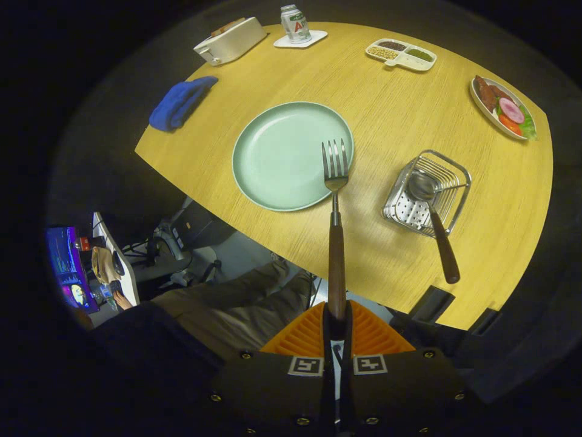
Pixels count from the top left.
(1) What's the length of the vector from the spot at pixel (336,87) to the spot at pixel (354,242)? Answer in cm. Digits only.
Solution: 34.1
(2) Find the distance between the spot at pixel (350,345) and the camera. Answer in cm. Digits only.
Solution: 7.6
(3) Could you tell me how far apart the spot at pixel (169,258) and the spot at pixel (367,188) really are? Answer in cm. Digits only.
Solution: 161.7
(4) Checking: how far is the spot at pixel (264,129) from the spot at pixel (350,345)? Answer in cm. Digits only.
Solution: 37.1
